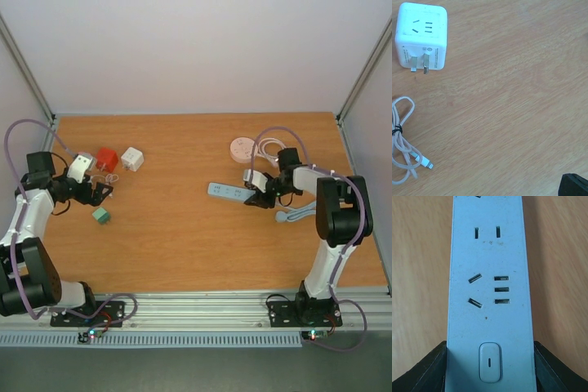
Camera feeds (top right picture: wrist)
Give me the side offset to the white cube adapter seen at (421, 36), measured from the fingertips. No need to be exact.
That's 5 centimetres left.
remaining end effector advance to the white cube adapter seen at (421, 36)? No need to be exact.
About 16 centimetres.
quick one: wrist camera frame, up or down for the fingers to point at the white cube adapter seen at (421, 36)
Up, as the camera sees it.
